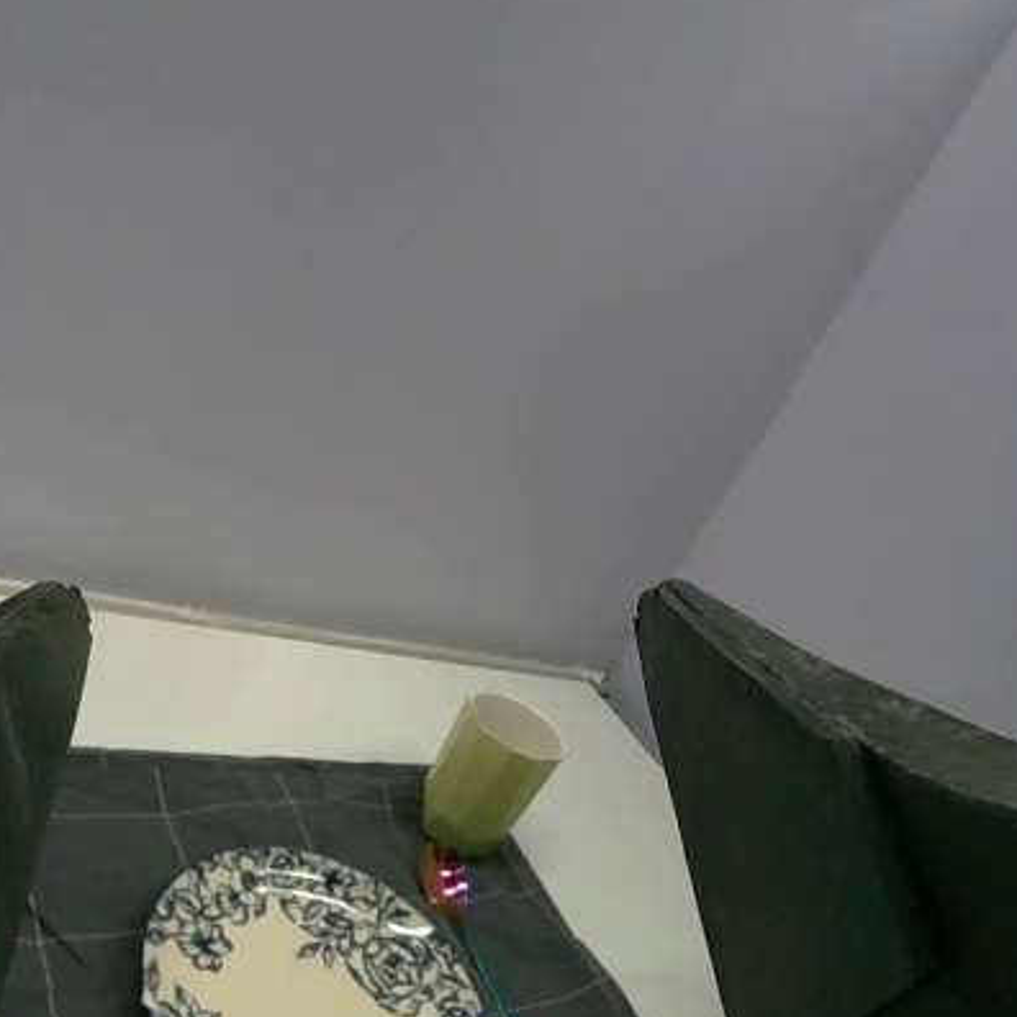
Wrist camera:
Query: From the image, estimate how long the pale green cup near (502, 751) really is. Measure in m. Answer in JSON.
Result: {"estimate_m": 0.125}
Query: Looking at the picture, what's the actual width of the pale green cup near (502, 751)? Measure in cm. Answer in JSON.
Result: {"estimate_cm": 7.8}
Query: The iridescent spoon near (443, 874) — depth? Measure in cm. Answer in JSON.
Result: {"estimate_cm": 71.8}
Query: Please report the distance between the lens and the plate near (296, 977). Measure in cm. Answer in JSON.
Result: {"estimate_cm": 59.2}
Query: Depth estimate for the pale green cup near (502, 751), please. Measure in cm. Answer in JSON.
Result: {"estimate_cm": 72.8}
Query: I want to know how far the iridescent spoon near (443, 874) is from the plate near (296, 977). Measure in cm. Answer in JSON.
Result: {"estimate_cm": 15.7}
